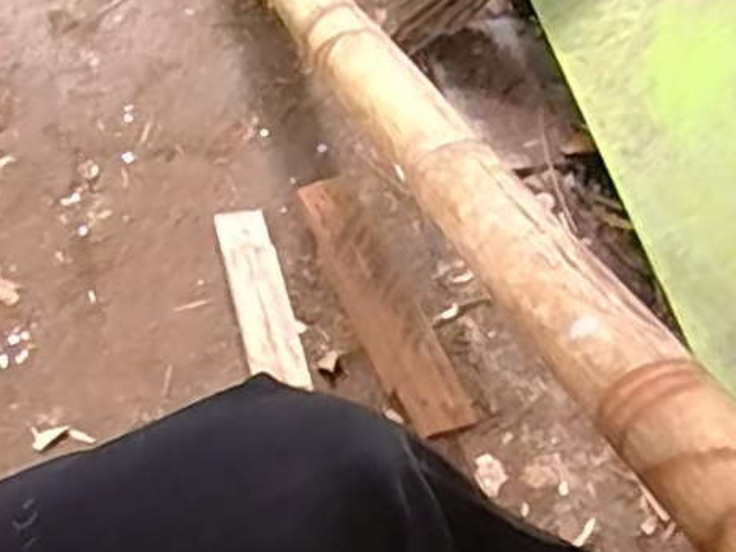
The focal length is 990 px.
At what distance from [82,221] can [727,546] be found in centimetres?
75.4

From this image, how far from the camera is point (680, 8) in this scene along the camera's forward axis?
3.766 ft

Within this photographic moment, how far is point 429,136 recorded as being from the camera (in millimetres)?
831

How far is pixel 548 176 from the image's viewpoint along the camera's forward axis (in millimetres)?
1210

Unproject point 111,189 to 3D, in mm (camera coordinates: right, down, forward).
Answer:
(-297, -100, 1103)

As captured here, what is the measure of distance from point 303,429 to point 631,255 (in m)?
0.825

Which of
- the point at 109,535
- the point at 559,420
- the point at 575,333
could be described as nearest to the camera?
the point at 109,535

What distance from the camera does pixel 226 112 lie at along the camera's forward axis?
1239mm

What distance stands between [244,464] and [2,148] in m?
0.877

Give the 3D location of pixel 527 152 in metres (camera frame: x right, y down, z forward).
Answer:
(0.174, -0.143, 1.225)

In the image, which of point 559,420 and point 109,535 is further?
point 559,420

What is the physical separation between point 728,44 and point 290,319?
0.518 m

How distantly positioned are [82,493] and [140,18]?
1.044m

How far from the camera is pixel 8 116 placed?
1.146 metres

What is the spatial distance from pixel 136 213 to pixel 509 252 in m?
0.519

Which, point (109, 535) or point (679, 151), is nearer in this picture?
point (109, 535)

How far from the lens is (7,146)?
3.662 feet

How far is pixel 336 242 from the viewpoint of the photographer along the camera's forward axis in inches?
42.21

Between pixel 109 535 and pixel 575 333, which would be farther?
pixel 575 333

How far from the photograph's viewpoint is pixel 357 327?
1024 millimetres

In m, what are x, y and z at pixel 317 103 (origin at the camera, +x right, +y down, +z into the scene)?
(-0.069, -0.211, 1.228)

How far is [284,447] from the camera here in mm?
367

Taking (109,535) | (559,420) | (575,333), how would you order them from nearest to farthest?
(109,535)
(575,333)
(559,420)
